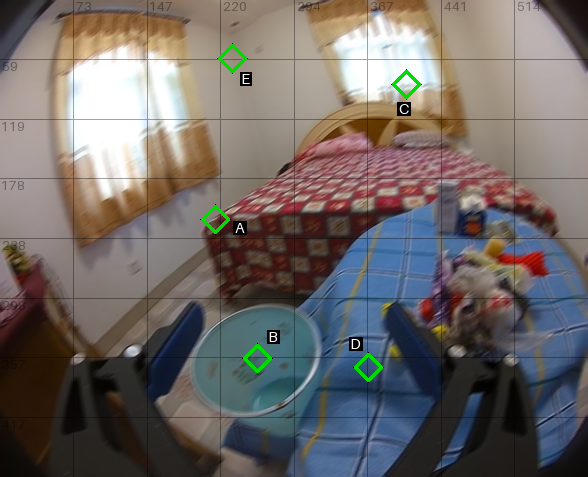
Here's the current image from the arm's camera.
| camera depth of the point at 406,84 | 189.5 centimetres |
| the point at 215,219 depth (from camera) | 110.2 centimetres |
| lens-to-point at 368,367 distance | 25.0 centimetres |
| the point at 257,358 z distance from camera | 45.3 centimetres |
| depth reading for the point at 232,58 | 225.5 centimetres |
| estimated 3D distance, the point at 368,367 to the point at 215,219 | 102.2 centimetres |
